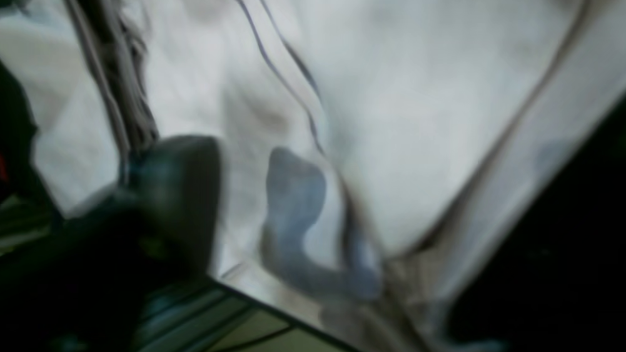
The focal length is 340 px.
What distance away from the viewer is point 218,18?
0.137m

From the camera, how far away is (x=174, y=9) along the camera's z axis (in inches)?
5.96

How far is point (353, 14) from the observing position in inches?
4.04

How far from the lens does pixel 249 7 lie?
4.94 inches

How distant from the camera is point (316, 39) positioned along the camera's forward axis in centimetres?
11.2

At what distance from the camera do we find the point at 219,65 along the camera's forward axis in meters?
0.145

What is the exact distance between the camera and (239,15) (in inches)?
5.12

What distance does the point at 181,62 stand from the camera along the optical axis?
0.525 ft

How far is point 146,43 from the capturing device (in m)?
0.172
